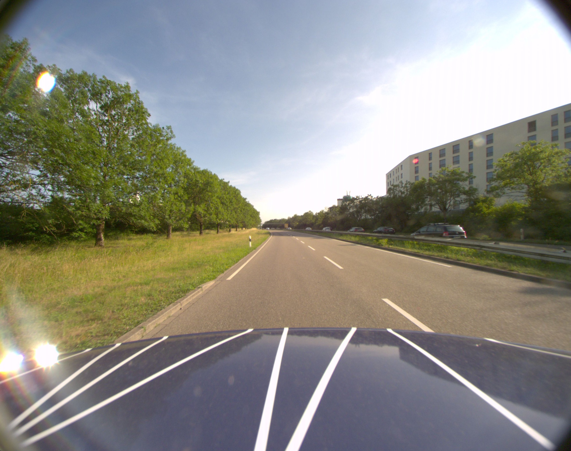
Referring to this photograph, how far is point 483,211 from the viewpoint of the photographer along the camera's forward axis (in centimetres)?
2397

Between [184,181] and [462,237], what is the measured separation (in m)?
25.6

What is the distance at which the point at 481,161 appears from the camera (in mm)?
47092

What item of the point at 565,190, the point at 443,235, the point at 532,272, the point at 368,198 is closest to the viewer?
the point at 532,272

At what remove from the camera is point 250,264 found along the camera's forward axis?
935cm

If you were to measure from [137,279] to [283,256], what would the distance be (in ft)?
21.9

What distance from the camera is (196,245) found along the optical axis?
17.8 meters

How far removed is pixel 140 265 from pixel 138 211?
650 cm

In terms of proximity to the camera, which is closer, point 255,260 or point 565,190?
point 255,260

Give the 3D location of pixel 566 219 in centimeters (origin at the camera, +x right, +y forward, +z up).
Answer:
(2148, 1541, 65)

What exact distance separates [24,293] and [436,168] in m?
72.2

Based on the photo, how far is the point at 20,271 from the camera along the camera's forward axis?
679 centimetres

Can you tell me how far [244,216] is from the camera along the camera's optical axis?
52767 mm

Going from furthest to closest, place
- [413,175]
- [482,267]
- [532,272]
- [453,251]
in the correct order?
[413,175] > [453,251] > [482,267] > [532,272]

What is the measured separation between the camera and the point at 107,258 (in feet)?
32.4

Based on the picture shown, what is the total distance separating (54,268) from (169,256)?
523cm

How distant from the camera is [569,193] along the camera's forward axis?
17008mm

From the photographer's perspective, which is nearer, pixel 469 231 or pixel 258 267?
pixel 258 267

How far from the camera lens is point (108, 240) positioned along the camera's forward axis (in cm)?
2326

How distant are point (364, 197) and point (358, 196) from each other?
2.12m

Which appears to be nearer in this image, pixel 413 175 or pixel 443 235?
pixel 443 235

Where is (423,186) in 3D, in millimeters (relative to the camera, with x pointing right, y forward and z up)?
(20468, 30093, 6181)

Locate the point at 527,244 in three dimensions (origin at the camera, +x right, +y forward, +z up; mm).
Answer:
(18747, 15616, -1292)
